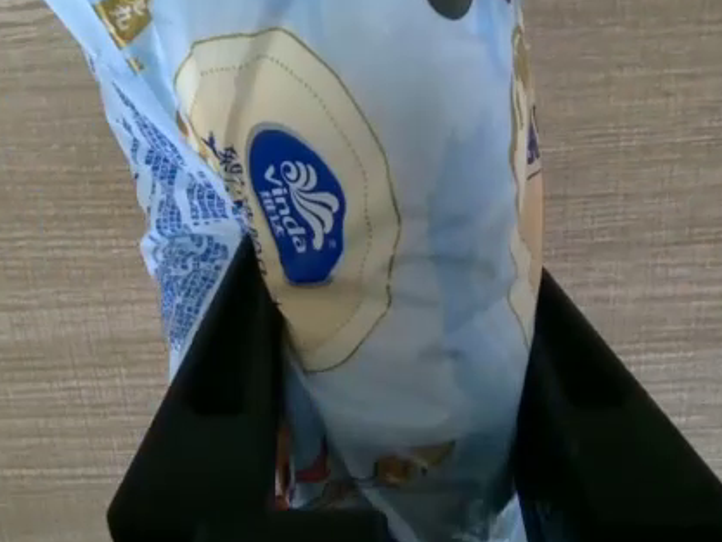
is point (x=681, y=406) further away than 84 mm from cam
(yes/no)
Yes

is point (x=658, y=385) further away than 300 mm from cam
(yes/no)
No

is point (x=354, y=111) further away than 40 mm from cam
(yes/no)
Yes

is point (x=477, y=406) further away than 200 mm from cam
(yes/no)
No

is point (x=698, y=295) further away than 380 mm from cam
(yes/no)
No

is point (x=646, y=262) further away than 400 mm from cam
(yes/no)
No

